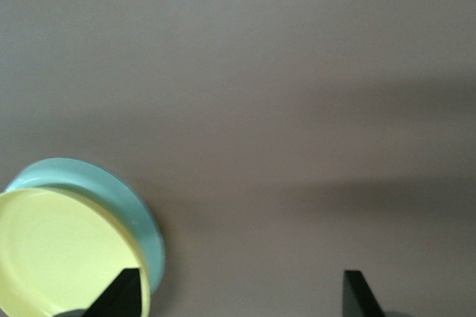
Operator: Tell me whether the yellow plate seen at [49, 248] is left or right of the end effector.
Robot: Left.
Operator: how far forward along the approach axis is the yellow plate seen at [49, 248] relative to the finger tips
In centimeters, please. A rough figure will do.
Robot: About 19 centimeters.
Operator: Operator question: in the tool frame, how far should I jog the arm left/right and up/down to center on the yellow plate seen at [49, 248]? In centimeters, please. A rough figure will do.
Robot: 21 centimeters to the left, 6 centimeters down.
